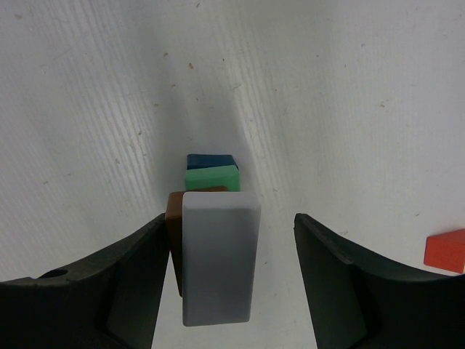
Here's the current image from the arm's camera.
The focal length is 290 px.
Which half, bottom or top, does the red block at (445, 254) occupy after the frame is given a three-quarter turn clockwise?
Top.
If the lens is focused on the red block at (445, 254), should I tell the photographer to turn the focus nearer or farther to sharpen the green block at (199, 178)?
Nearer.
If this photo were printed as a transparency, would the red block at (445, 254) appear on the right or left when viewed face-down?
Left.
